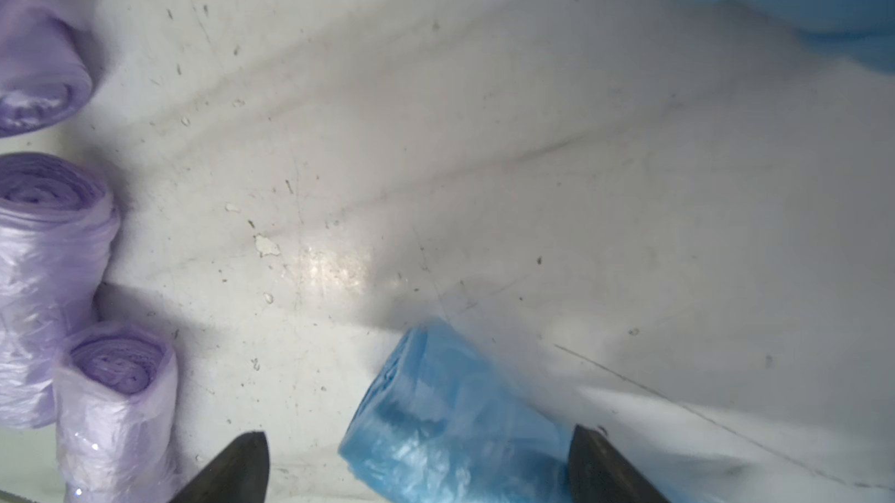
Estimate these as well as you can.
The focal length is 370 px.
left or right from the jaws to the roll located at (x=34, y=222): Left
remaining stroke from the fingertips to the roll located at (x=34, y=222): 0.031 meters
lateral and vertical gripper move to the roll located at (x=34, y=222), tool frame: 0.108 meters to the left; 0.046 meters up
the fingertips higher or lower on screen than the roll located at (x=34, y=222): Lower
